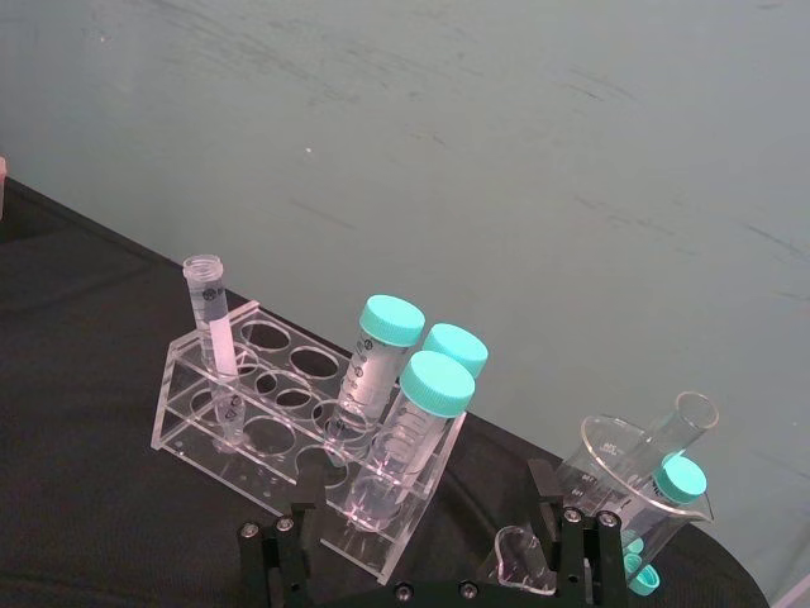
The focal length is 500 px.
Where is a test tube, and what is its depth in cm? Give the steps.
Location: (200, 269)
Edges: (202, 353), (233, 346)
Span in pixels = sqrt((233 - 202)^2 + (353 - 346)^2) = 32 px
Actual span: about 1.6 cm
Distance = focal length * actual span / span in pixels = 500 * 1.6 / 32 = 25.0 cm
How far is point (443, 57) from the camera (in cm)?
66.6
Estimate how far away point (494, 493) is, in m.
0.345
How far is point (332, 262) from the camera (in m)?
0.828
